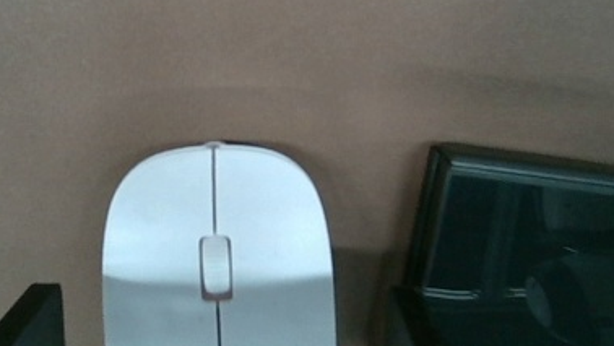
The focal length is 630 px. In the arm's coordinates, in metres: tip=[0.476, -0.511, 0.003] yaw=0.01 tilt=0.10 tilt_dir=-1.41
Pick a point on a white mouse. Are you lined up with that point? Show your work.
White mouse: at (213, 304)
Where the gripper would land: (223, 329)
Gap right in the picture ≈ -0.001 m
Gap up in the picture ≈ 0.017 m
Picture right, in the arm's axes = (cos(yaw), sin(yaw)) = (cos(0.01), sin(0.01)) = (1.000, 0.010)
Picture up, in the arm's axes = (-sin(yaw), cos(yaw)) = (-0.010, 1.000)
Move = gap right × picture right + gap up × picture up = -0.001 × (1.000, 0.010) + 0.017 × (-0.010, 1.000) = (-0.001, 0.017) m
New position = tip + move = (0.476, -0.511) + (-0.001, 0.017) = (0.475, -0.494) m
Length of the move = √((-0.001)² + 0.017²) = 0.017 m
Lined up (within 0.02 m)? 0.017 < 0.02, so yes
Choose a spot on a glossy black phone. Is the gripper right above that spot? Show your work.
Glossy black phone: at (570, 267)
Where the gripper would land: (223, 329)
Gap right in the picture ≈ 0.089 m
Gap up in the picture ≈ 0.017 m
Picture right, in the arm's axes = (cos(yaw), sin(yaw)) = (cos(0.01), sin(0.01)) = (1.000, 0.010)
Picture up, in the arm's axes = (-sin(yaw), cos(yaw)) = (-0.010, 1.000)
Move = gap right × picture right + gap up × picture up = 0.089 × (1.000, 0.010) + 0.017 × (-0.010, 1.000) = (0.089, 0.018) m
New position = tip + move = (0.476, -0.511) + (0.089, 0.018) = (0.565, -0.493) m
Length of the move = √(0.089² + 0.018²) = 0.091 m
Lined up (within 0.02 m)? 0.091 ≥ 0.02, so no
